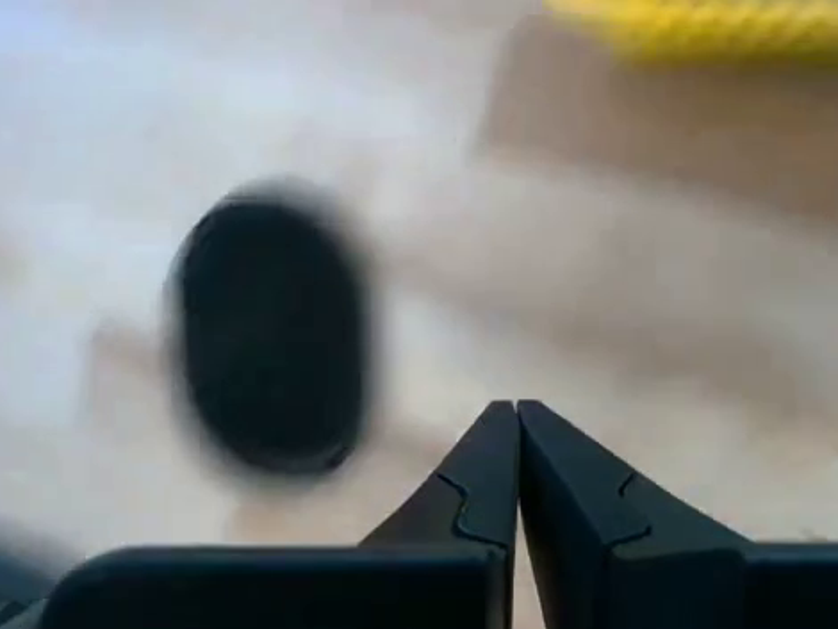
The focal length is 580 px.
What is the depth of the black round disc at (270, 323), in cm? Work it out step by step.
Physical span ≈ 9.6 cm
Endpoints: (266, 189), (275, 474)
Span in pixels = √((275 - 266)² + (474 - 189)²) = 285 px
Distance = focal length × physical span / span in pixels = 580 × 9.6 / 285 = 19.5 cm
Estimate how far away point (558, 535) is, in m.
0.07
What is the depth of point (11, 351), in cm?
21.9
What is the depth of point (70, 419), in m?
0.21
